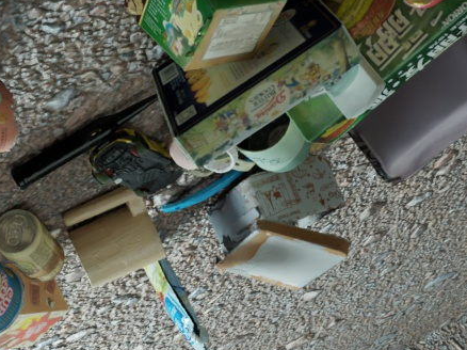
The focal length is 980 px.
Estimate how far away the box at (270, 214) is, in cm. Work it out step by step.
Opposite edges: (213, 206), (343, 205)
Physical size across the line of sight: about 17.6 cm
Apparent size = sqrt((343 - 213)^2 + (206 - 205)^2) = 130 px
Distance from the camera = focal length * physical size / apparent size = 980 * 17.6 / 130 = 132.7 cm
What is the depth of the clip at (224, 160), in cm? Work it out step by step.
Opposite edges: (200, 167), (253, 163)
Physical size across the line of sight: about 6.8 cm
Apparent size = sqrt((253 - 200)^2 + (167 - 163)^2) = 53 px
Distance from the camera = focal length * physical size / apparent size = 980 * 6.8 / 53 = 125.7 cm
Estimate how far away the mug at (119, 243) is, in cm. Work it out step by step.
Opposite edges: (76, 252), (151, 218)
Physical size across the line of sight: about 10.5 cm
Apparent size = sqrt((151 - 76)^2 + (252 - 218)^2) = 82 px
Distance from the camera = focal length * physical size / apparent size = 980 * 10.5 / 82 = 125.5 cm
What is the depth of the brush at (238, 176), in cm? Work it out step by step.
Opposite edges: (158, 210), (312, 153)
Physical size across the line of sight: about 21.7 cm
Apparent size = sqrt((312 - 158)^2 + (210 - 153)^2) = 164 px
Distance from the camera = focal length * physical size / apparent size = 980 * 21.7 / 164 = 129.7 cm
